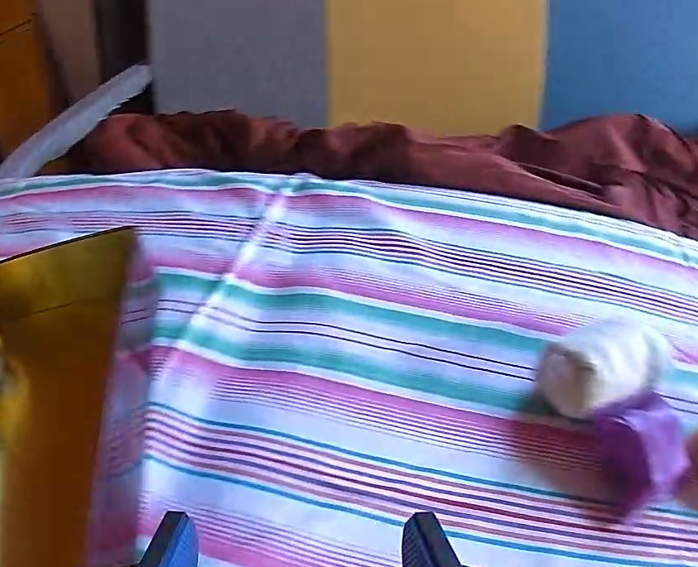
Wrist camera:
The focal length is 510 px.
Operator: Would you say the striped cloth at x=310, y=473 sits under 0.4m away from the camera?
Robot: yes
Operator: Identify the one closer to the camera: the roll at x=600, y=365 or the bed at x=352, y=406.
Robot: The roll, I think.
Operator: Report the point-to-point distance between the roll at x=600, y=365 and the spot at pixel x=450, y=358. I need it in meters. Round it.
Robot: Estimated: 0.09m.
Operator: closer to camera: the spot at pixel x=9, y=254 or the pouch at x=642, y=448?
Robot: The pouch at x=642, y=448, it seems.
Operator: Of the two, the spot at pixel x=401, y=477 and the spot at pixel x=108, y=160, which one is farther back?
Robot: Farther: the spot at pixel x=108, y=160
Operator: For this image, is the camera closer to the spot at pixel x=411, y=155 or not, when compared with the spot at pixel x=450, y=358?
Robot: no
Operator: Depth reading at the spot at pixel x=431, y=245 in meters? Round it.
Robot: Looks like 0.36m.
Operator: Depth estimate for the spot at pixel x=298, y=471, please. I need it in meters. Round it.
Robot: It's 0.23m away.
